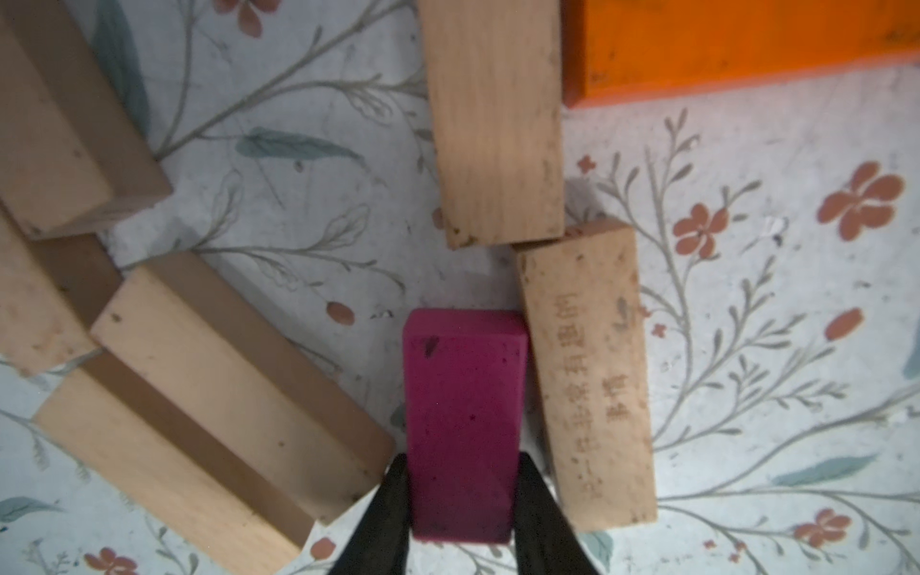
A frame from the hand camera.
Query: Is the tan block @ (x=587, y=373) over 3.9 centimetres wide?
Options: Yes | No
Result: No
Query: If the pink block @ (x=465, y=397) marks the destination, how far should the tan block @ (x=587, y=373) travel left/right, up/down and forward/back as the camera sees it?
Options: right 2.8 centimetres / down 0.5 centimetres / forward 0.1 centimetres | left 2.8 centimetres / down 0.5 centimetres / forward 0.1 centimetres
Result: left 2.8 centimetres / down 0.5 centimetres / forward 0.1 centimetres
